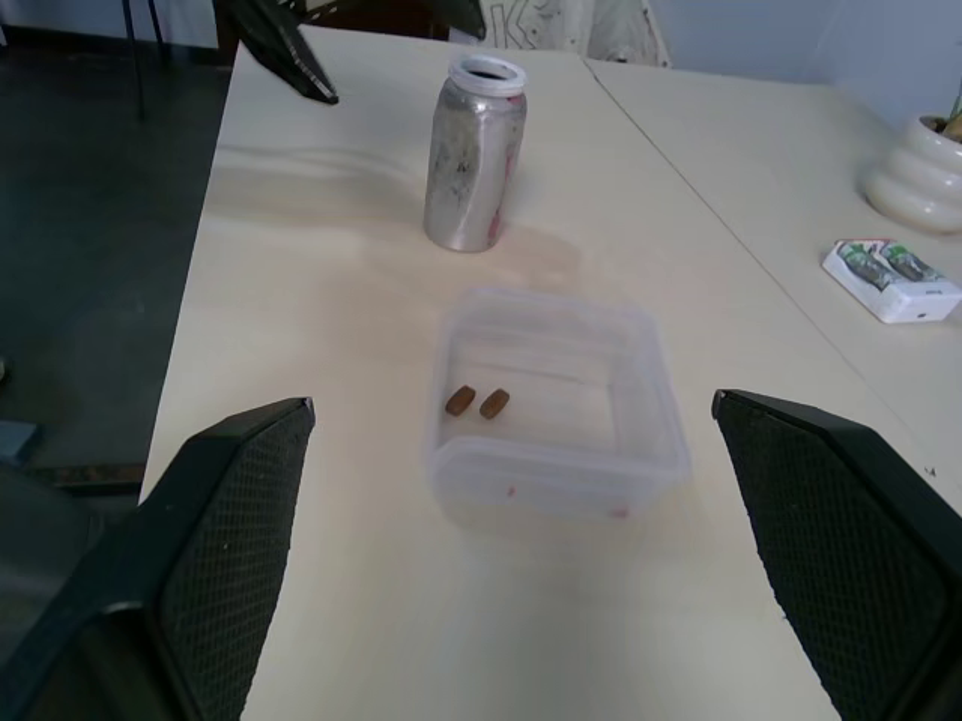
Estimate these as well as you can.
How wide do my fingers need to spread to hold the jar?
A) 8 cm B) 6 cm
B)
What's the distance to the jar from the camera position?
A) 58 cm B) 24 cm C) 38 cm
C)
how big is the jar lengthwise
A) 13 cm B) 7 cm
A)
